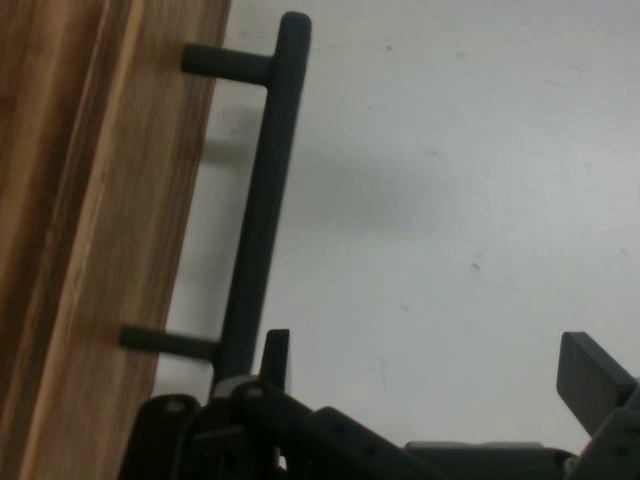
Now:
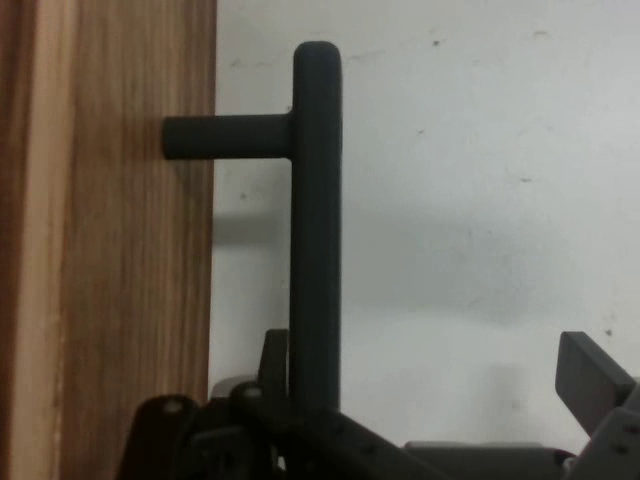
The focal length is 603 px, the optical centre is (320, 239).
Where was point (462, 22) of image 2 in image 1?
[409, 37]
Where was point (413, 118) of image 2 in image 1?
[362, 97]
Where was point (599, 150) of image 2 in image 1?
[489, 144]
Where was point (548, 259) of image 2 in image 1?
[440, 214]
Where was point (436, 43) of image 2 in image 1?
[389, 48]
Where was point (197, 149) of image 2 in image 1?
[205, 68]
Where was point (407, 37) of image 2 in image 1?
[368, 39]
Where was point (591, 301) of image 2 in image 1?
[464, 248]
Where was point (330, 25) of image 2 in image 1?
[314, 19]
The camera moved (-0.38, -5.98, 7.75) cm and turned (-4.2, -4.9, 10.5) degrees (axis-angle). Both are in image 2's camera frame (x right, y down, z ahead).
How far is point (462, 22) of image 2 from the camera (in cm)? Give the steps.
In image 1: (409, 37)
Lens distortion: small
Without the rotation = (409, 37) rotated by (4.2, 4.9, -10.5) degrees = (421, -35)
Disparity in y = -35 − 22 = -57 px
Pixels from centre = -35 − 239 = -274 px
Depth = (focal length × move down − pixels from centre × move ahead) ÷ disparity = (603 × (-5.98) − (-274) × 7.75) ÷ (-57) = (-3605.94 − (-2123.5)) ÷ (-57) = -1482.44 ÷ (-57) = 26.0 cm
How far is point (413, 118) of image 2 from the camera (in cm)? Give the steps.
In image 1: (362, 97)
Lens distortion: small
Without the rotation = (362, 97) rotated by (4.2, 4.9, -10.5) degrees = (384, 38)
Disparity in y = 38 − 118 = -80 px
Pixels from centre = 38 − 239 = -201 px
Depth = (focal length × move down − pixels from centre × move ahead) ÷ disparity = (603 × (-5.98) − (-201) × 7.75) ÷ (-80) = (-3605.94 − (-1557.75)) ÷ (-80) = -2048.19 ÷ (-80) = 25.6 cm
